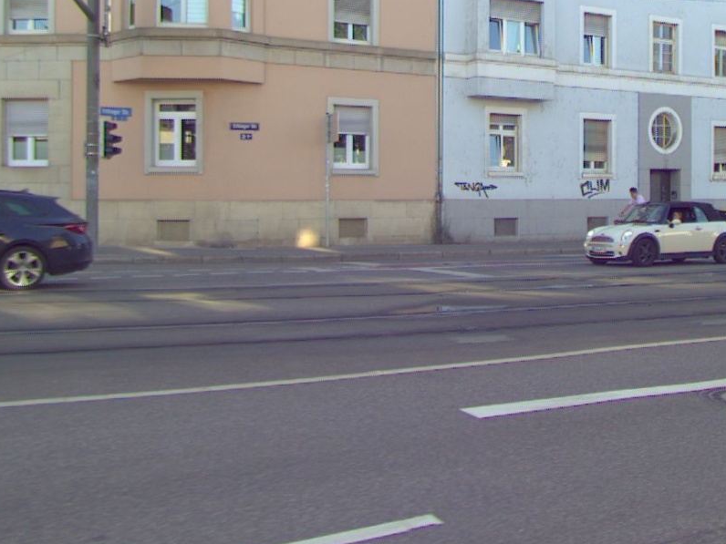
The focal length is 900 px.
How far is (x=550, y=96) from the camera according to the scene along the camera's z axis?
91.9 feet

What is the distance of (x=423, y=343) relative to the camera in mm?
8085

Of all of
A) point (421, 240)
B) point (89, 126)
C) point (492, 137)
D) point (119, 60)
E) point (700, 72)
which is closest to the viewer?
point (89, 126)

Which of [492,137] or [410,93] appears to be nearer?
[410,93]

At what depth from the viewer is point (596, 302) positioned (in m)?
11.1

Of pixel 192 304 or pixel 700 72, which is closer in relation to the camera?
pixel 192 304

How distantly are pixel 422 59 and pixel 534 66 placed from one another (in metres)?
3.62

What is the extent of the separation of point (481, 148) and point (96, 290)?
1647 cm

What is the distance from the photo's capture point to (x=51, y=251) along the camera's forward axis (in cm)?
1377

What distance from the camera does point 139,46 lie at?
22987 millimetres

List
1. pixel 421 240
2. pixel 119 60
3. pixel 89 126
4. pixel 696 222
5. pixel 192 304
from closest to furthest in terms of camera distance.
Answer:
pixel 192 304, pixel 696 222, pixel 89 126, pixel 119 60, pixel 421 240

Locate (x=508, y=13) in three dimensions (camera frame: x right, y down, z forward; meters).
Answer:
(4.42, -7.57, 26.58)

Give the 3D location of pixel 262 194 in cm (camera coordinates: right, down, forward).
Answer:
(-264, -202, 2434)

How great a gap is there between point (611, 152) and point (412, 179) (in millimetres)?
7581

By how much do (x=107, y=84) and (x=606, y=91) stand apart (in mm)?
15596

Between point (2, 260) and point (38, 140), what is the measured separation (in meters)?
12.4

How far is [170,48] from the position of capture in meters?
23.0

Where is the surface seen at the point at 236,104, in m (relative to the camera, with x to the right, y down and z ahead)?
(-3.29, -4.26, 23.85)

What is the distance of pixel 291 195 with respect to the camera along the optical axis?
24659 millimetres

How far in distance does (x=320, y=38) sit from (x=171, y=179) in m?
5.38

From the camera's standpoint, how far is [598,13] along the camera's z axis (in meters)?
28.8

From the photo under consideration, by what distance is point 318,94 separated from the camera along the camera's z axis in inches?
974

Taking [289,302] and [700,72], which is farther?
[700,72]
